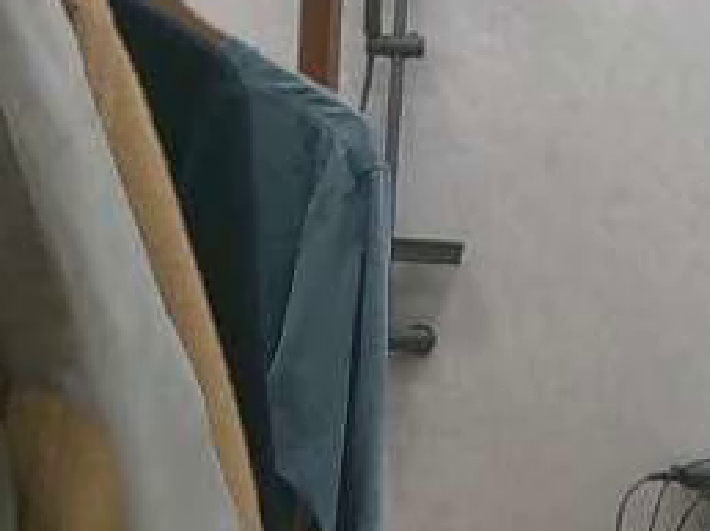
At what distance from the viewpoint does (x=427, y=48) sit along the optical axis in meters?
2.079

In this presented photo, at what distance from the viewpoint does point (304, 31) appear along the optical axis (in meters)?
1.254

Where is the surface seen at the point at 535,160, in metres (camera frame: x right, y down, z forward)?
(0.343, -0.195, 2.064)

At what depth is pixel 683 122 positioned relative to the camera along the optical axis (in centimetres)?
204.4

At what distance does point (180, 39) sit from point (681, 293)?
157.3 cm

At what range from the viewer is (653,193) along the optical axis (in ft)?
6.717

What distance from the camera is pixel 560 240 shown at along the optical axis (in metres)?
2.060

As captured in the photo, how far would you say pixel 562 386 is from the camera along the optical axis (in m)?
2.058

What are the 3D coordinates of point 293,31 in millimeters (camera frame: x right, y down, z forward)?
(-111, -430, 2071)

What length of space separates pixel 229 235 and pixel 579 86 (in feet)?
5.089

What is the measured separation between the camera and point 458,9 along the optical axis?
2075mm

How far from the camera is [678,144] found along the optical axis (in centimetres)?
204.4

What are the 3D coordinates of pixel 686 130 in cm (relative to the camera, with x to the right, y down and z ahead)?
(62.6, -25.2, 204.4)

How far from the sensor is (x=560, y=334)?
205.9 centimetres
